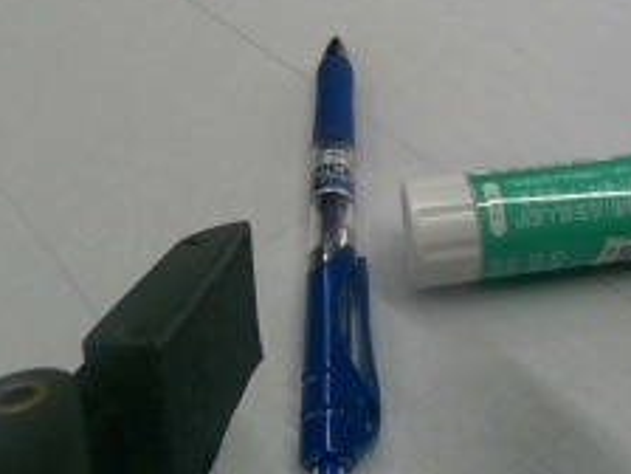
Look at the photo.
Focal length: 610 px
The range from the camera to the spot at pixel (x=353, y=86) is 7.8 inches.
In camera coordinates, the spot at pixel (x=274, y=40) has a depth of 8.7 inches.
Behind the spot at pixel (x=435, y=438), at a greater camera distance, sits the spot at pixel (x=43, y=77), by 3.8 inches.
